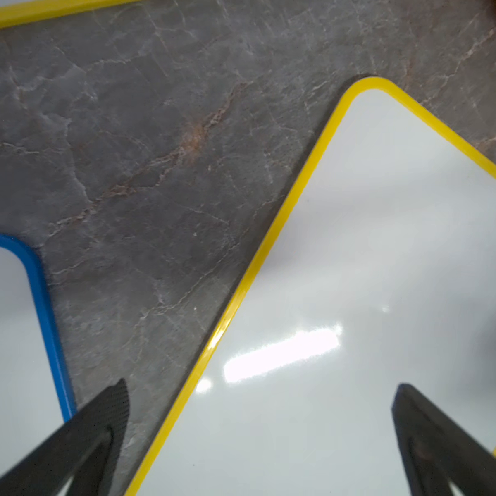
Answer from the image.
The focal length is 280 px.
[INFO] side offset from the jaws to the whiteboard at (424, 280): right by 105 mm
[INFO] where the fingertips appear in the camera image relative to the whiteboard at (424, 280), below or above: below
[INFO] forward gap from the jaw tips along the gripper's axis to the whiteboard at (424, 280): 81 mm
